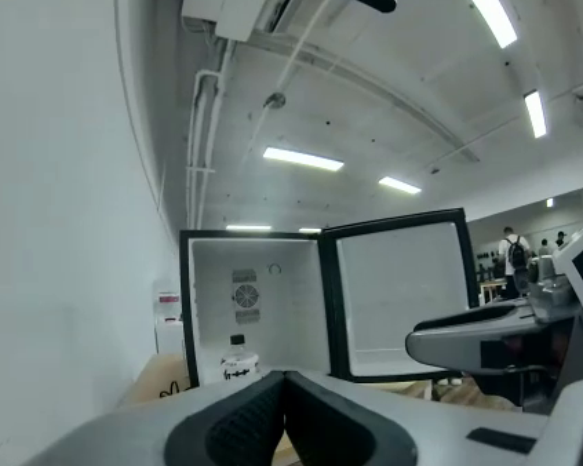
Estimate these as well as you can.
Estimate the distance that separates the bottle at (241, 367) and the spot at pixel (221, 244). Tell me briefly.
Answer: The distance is about 12.3 inches.
